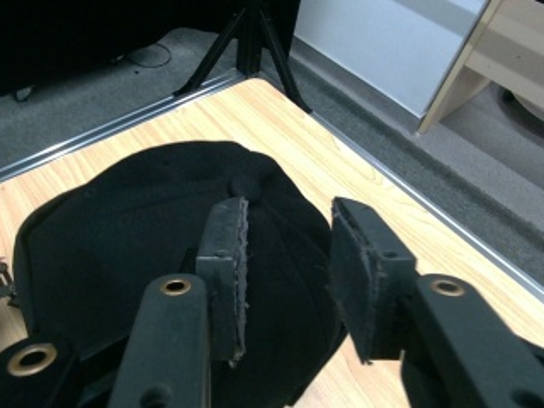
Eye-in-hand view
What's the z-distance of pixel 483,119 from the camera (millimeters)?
1649
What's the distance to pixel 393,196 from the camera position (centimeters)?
52.2
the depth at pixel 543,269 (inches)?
47.8
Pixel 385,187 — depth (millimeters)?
530
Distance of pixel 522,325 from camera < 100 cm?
yes
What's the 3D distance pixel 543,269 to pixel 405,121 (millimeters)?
718
